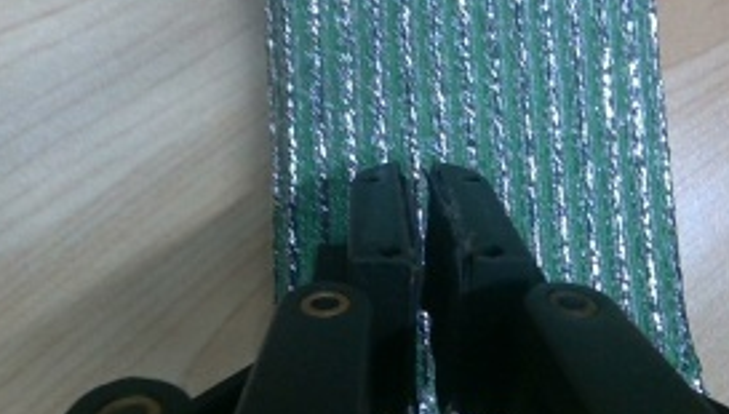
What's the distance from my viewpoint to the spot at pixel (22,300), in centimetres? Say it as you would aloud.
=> Twelve centimetres.
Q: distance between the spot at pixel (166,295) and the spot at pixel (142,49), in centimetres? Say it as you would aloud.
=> Five centimetres.
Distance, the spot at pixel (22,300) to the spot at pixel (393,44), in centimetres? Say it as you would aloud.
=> Nine centimetres.
